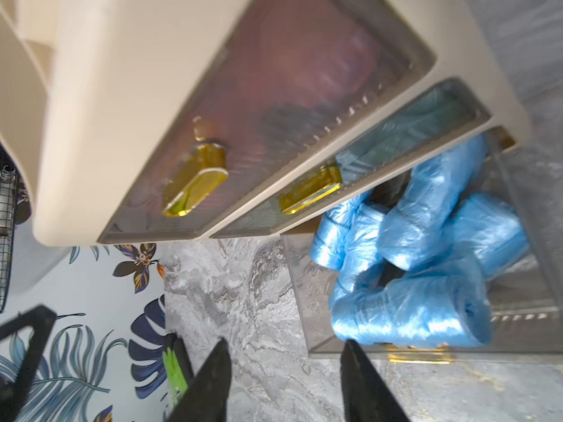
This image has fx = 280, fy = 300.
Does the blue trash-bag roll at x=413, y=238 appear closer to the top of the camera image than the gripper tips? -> yes
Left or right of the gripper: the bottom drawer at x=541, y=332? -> right
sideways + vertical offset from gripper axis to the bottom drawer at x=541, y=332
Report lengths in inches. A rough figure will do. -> 7 to the right, 3 down
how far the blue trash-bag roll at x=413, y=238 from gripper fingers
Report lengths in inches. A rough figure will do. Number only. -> 5
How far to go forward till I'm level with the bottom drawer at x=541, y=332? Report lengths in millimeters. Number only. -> 72
